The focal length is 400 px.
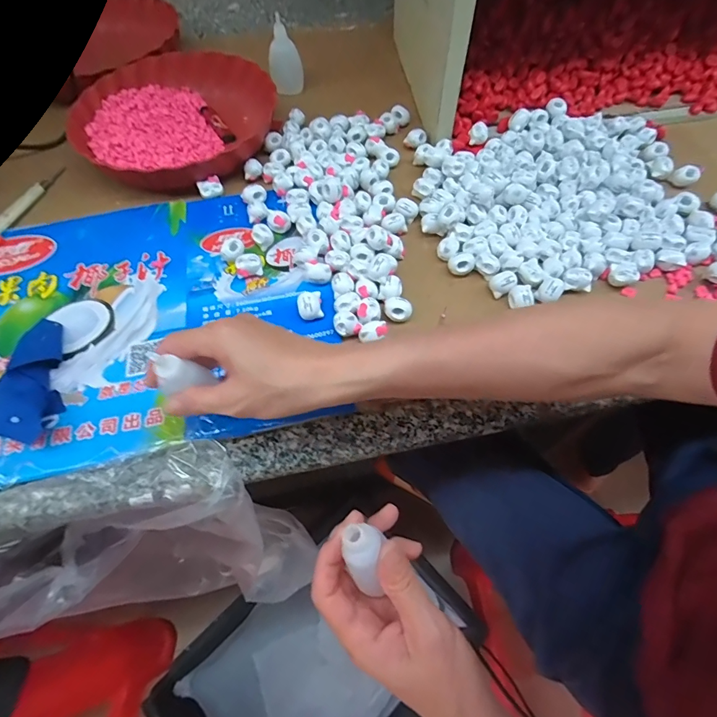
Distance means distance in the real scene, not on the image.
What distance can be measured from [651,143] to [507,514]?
46.0 centimetres

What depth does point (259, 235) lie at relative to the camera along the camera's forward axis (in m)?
0.418

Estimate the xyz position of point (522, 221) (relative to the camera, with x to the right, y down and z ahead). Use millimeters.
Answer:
(171, -143, 423)

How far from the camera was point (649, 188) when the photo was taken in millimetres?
410

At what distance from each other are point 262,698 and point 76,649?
1.190 feet

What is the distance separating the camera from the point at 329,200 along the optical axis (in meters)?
0.440

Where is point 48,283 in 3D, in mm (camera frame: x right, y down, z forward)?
(-318, -77, 414)

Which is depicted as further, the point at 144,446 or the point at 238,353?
the point at 144,446

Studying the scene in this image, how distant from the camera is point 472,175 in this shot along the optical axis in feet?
1.458

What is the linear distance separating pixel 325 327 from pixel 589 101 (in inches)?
17.56

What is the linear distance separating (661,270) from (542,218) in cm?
12.4

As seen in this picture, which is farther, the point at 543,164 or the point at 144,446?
the point at 543,164

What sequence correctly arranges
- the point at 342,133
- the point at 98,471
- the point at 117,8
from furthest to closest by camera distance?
1. the point at 117,8
2. the point at 342,133
3. the point at 98,471

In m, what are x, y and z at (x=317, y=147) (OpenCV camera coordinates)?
(-0.049, -0.257, 0.490)

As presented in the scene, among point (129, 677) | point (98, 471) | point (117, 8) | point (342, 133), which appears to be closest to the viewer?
point (98, 471)

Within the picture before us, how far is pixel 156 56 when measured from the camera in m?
0.530

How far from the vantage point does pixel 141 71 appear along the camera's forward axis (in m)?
0.530

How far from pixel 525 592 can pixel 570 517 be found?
0.092 metres

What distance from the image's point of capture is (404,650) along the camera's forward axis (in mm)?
230

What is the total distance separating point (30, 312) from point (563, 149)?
586mm

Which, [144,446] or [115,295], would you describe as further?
[115,295]

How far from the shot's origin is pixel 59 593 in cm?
41.5

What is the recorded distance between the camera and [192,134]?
0.510 m
